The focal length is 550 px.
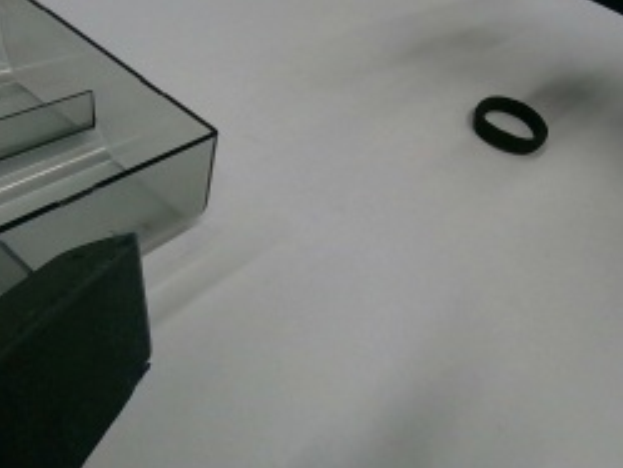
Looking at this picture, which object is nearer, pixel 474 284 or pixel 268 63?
pixel 474 284

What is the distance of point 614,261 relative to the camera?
9.41 inches

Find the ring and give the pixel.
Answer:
(511, 121)

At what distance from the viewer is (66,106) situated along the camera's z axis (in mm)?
205

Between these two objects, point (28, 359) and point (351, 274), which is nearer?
point (28, 359)

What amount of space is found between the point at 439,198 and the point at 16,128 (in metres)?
0.169

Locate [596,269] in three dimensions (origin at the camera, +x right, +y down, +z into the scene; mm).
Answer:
(128, 16, 233)

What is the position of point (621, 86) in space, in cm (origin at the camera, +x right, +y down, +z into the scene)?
(23.0, -11.0, 37.9)

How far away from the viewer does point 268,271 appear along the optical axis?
0.649 feet

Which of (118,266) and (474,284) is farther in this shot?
(474,284)

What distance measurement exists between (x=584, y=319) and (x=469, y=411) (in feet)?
0.240

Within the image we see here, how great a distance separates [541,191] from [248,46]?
177 millimetres

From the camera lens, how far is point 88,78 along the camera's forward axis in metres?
0.204

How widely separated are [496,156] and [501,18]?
200 mm

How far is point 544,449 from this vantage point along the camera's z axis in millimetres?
168

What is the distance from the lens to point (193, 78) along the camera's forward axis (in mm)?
272

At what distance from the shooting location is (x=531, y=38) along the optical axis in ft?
1.322

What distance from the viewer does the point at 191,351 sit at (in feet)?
0.560
